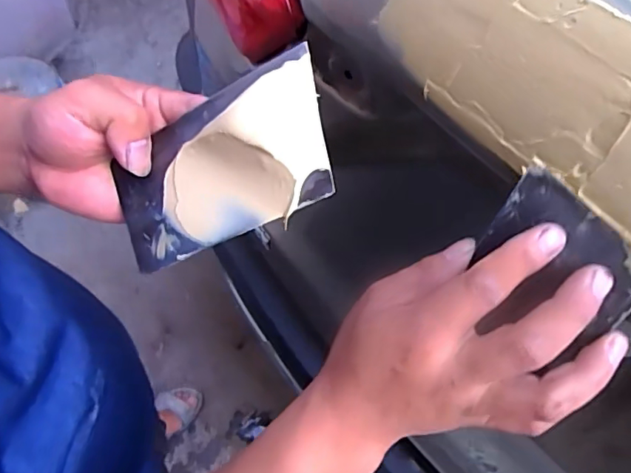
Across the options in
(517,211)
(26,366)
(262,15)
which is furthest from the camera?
(262,15)

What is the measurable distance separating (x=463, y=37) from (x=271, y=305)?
551 mm

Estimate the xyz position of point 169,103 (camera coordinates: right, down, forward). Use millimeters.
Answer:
(-80, -74, 285)

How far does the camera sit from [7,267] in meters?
0.341

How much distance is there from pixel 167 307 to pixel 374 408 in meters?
1.260

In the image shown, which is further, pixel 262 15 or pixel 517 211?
pixel 262 15

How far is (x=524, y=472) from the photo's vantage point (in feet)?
1.486

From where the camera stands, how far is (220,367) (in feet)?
4.590

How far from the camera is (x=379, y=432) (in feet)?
0.941

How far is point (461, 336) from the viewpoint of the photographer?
9.74 inches

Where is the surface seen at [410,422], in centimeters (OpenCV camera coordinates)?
(5.1, 9.9, 27.8)

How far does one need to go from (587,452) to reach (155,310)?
1.227 m

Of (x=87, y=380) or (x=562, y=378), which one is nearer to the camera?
(x=562, y=378)

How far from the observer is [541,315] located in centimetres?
23.3

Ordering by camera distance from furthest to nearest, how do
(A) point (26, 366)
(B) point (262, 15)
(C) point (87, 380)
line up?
(B) point (262, 15) → (C) point (87, 380) → (A) point (26, 366)

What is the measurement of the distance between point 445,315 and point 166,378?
1265 mm

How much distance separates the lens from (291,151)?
0.246 metres

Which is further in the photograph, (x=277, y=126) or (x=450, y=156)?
(x=450, y=156)

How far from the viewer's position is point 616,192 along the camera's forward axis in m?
0.239

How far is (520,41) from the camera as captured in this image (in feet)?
0.803

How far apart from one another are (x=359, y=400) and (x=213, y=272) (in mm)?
1225

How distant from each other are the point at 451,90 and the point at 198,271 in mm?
1253

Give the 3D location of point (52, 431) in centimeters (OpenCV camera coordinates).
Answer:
(-16.1, 11.9, 31.4)
